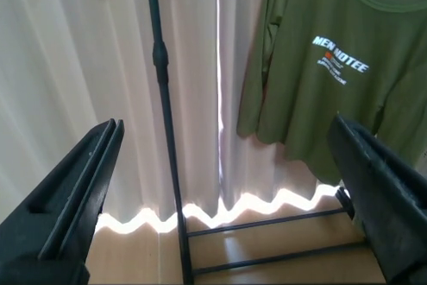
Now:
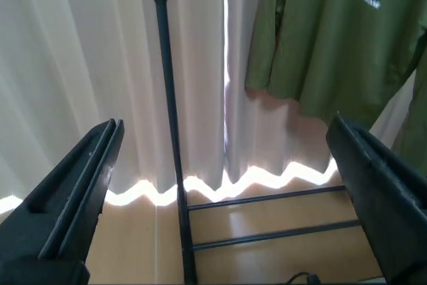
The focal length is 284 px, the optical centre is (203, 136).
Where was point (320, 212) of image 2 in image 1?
[307, 236]
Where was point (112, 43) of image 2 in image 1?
[120, 100]
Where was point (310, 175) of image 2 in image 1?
[299, 202]
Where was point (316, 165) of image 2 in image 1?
[303, 192]
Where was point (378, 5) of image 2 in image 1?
[344, 82]
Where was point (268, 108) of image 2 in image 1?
[258, 145]
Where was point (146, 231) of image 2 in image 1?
[150, 256]
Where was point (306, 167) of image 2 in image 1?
[294, 195]
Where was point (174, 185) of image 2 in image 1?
[175, 212]
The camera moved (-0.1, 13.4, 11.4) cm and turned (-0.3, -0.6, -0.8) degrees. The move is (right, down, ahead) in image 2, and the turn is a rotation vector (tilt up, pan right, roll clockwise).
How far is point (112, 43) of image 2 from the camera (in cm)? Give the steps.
Match in image 1: (120, 100)
Lens distortion: small
With the camera's turn undone = (120, 100) rotated by (0.3, 0.6, 0.8) degrees = (124, 97)
Disparity in y = 97 − 43 = 54 px
Pixels from centre = 97 − 136 = -39 px
Depth = (focal length × move down − pixels from centre × move ahead) ÷ disparity = (284 × 13.4 − (-39) × 11.4) ÷ 54 = (3805.6 − (-444.6)) ÷ 54 = 4250.2 ÷ 54 = 78.7 cm
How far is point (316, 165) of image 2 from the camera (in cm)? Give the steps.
Match in image 1: (303, 192)
Lens distortion: small
With the camera's turn undone = (303, 192) rotated by (0.3, 0.6, 0.8) degrees = (305, 192)
Disparity in y = 192 − 165 = 27 px
Pixels from centre = 192 − 136 = 56 px
Depth = (focal length × move down − pixels from centre × move ahead) ÷ disparity = (284 × 13.4 − 56 × 11.4) ÷ 27 = (3805.6 − 638.4) ÷ 27 = 3167.2 ÷ 27 = 117.3 cm
